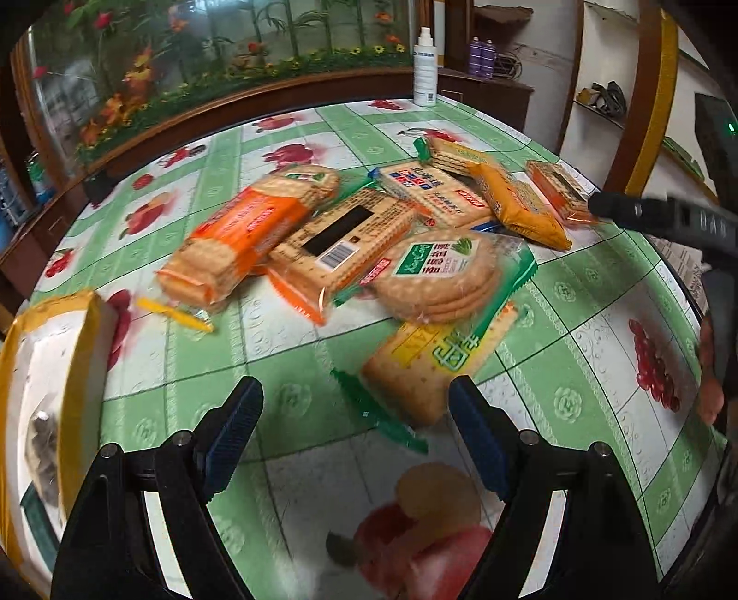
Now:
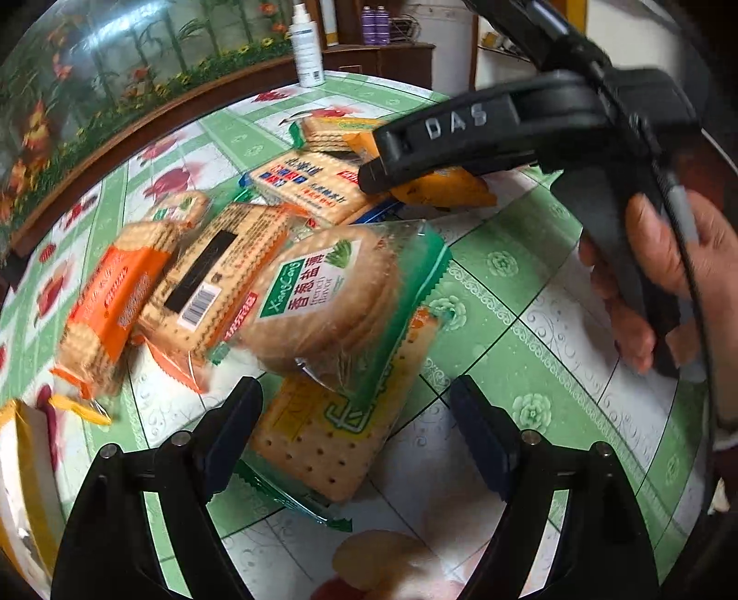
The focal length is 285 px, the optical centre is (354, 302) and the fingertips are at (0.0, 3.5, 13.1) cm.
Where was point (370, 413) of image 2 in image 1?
[465, 359]
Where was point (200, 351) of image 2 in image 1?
[331, 289]
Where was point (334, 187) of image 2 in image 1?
[453, 200]
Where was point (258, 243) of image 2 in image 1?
[391, 224]
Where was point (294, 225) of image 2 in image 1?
[415, 220]
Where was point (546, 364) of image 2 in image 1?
[583, 371]
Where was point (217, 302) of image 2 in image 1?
[355, 256]
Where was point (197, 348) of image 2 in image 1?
[330, 286]
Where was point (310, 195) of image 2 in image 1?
[434, 201]
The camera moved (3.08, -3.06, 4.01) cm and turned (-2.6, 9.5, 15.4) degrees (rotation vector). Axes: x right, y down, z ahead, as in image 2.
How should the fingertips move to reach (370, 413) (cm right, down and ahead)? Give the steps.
Same point in image 1: (465, 359)
Lens distortion: small
Corrected for the turn = (465, 359) rotated by (2.6, -9.5, -15.4) degrees = (422, 320)
Parallax in y = 320 - 413 = -93 px
Pixels from centre = 320 - 302 = 18 px
Depth = (focal length * move down - pixels from centre * move ahead) / parallax = (285 * (-3.06) - 18 * 4.01) / (-93) = (-872.1 - 72.18) / (-93) = -944.28 / (-93) = 10.2 cm
Right of the camera: about 0.6 cm
Down from the camera: about 4.2 cm
Offset = (right, down, depth) - fingertips = (0.6, 4.2, 10.2) - (0.0, 3.5, 13.1) = (0.6, 0.7, -2.9) cm
Between the fingers? maybe
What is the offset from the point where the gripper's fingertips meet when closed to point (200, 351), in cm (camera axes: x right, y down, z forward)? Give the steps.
Same point in image 1: (331, 289)
Lens distortion: too large to triangulate
Depth: about 12.0 cm
Right of the camera: about -7.3 cm
Down from the camera: about 2.3 cm
Offset = (right, down, depth) - fingertips = (-7.3, 2.3, 12.0) - (0.0, 3.5, 13.1) = (-7.3, -1.2, -1.1) cm
Between the fingers? no
